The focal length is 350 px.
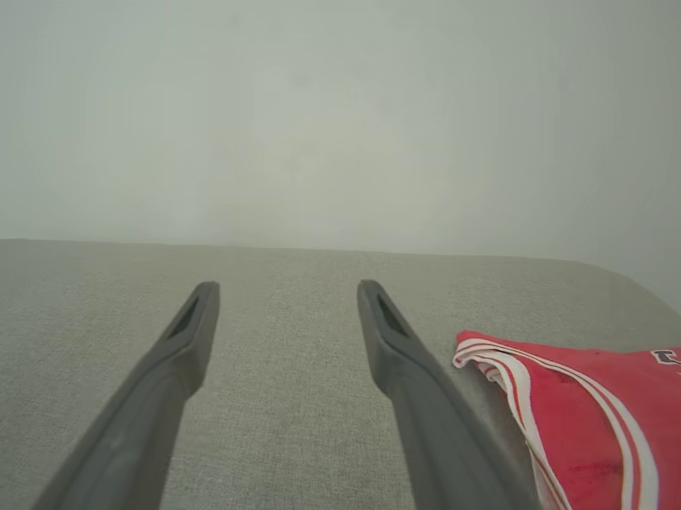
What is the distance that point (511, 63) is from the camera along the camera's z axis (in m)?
0.469

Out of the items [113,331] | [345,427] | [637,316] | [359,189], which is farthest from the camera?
[359,189]

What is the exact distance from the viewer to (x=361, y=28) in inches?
18.15

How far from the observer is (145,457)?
0.059 m

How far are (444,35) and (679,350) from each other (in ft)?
1.360

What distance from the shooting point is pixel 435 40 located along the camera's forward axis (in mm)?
463

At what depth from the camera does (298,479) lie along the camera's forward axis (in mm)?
200

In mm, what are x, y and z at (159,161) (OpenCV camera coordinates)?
(-307, -159, 560)

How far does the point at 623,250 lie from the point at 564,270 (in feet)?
0.712

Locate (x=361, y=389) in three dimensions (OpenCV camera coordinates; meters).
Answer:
(0.015, 0.097, 0.255)

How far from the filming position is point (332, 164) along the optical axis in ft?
1.794

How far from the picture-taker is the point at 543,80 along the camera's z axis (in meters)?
0.476

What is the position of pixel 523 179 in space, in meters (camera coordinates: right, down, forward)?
(0.263, -0.110, 0.537)

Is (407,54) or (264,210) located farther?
(264,210)

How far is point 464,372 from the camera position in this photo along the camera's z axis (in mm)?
272

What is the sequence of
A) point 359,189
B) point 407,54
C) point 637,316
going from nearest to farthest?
1. point 637,316
2. point 407,54
3. point 359,189

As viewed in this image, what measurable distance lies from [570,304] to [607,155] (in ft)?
0.902

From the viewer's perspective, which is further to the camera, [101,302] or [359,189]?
[359,189]

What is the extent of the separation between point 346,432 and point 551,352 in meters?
0.157

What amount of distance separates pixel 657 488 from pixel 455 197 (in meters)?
0.432

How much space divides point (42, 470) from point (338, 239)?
0.479 meters

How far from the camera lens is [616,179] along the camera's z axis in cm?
52.8
